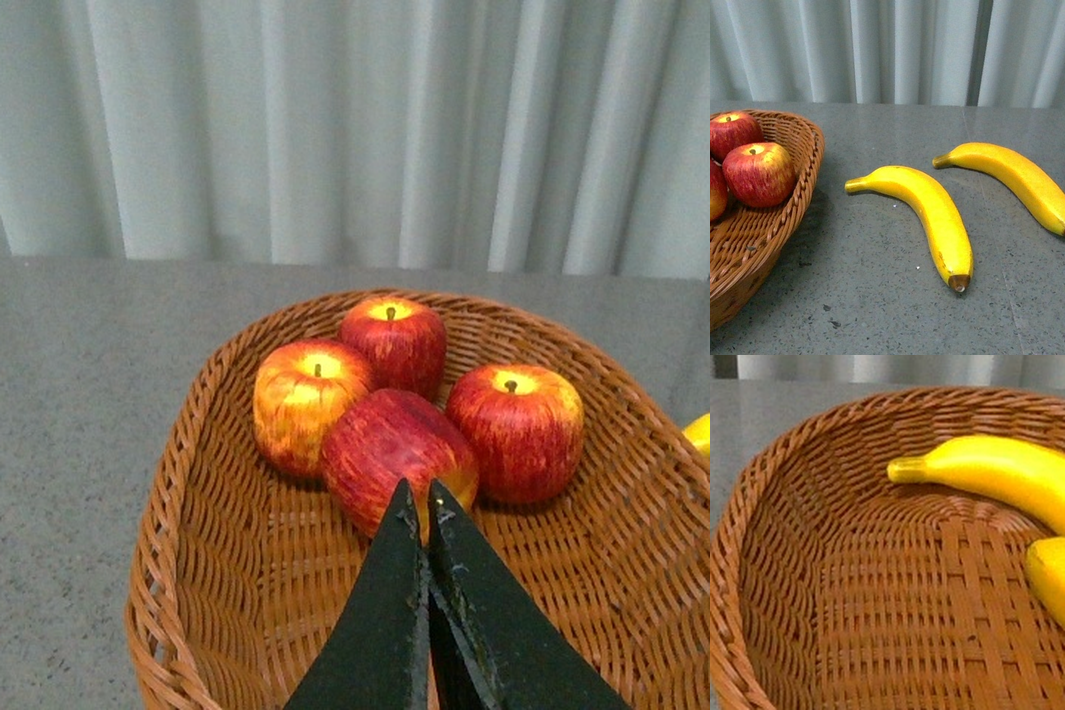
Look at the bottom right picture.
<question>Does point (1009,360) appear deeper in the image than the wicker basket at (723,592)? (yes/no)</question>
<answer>Yes</answer>
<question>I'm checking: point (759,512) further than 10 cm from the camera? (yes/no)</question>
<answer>Yes</answer>
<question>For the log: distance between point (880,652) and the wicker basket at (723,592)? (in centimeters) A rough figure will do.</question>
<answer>8 cm</answer>
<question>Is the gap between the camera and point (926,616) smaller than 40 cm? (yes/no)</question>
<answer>Yes</answer>
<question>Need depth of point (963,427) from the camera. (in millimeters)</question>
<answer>423 mm</answer>
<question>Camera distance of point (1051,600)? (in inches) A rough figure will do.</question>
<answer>13 in</answer>
